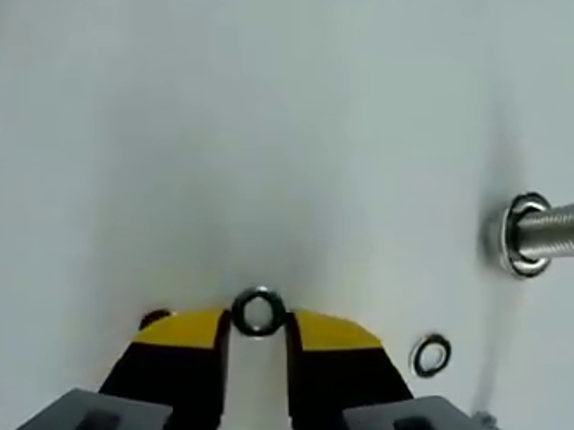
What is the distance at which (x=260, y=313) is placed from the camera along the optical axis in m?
0.126

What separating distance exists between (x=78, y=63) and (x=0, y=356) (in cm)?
13.2

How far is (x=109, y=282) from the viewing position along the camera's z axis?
12.1 centimetres

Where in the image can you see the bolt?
[566,227]

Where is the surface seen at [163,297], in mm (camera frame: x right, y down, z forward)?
(-43, 30, 123)

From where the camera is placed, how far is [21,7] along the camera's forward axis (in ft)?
0.409

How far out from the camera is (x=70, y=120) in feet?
0.407

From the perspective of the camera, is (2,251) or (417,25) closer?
(2,251)

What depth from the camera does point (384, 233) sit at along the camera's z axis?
5.29 inches

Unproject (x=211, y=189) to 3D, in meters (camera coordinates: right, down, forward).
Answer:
(-0.027, -0.009, 0.128)

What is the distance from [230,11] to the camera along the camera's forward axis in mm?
136

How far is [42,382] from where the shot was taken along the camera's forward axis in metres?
0.113

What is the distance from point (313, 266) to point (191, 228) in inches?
1.78

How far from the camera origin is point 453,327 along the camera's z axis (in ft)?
0.441

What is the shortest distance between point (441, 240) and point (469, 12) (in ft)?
0.382

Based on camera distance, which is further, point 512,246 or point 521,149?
point 521,149

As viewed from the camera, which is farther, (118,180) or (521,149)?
(521,149)

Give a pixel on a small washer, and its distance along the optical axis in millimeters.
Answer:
(258,315), 126 millimeters

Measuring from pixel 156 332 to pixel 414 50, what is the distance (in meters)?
0.147
